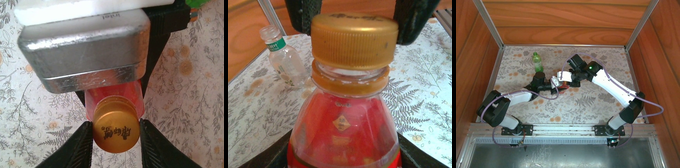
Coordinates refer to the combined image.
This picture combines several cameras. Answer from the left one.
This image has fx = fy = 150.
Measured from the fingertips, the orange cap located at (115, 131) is 0.8 centimetres away.
